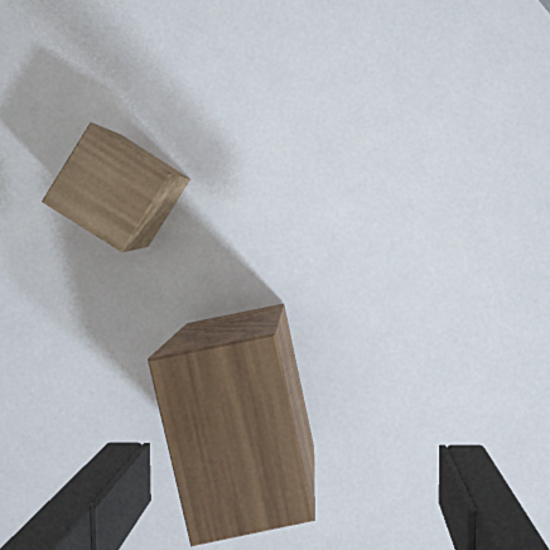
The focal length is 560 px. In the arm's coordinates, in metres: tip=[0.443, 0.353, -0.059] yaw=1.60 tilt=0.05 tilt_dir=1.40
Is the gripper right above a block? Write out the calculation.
Block: pixel (236, 425)
Going straight down, the gripper lands at: (296, 438)
Gap right in the image ≈ -0.016 m
Gap up in the image ≈ 0.003 m
Image right, in the arm's axes = (cos(yaw), sin(yaw)) = (cos(1.60), sin(1.60)) = (-0.029, 1.000)
Image up, in the arm's axes = (-sin(yaw), cos(yaw)) = (-1.000, -0.029)
Move = gap right × image right + gap up × image up = -0.016 × (-0.029, 1.000) + 0.003 × (-1.000, -0.029) = (-0.003, -0.016) m
New position = tip + move = (0.443, 0.353) + (-0.003, -0.016) = (0.440, 0.337) m
Distance to move = √((-0.003)² + (-0.016)²) = 0.016 m
Lined up (within 0.02 m)? 0.016 < 0.02, so yes
